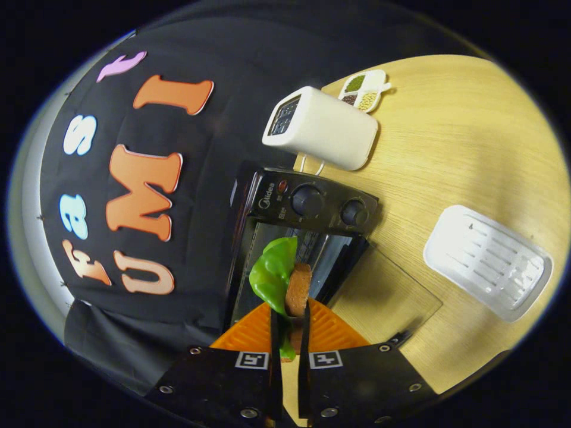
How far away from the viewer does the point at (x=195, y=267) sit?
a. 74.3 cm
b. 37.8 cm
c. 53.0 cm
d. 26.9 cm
a
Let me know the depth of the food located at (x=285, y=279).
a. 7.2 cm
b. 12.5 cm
b
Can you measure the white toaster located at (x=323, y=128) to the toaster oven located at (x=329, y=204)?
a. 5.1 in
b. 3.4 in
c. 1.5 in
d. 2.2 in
a
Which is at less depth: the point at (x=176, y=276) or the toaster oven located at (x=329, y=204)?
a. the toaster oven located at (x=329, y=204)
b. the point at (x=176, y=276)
a
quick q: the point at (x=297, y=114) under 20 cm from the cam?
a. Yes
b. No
b
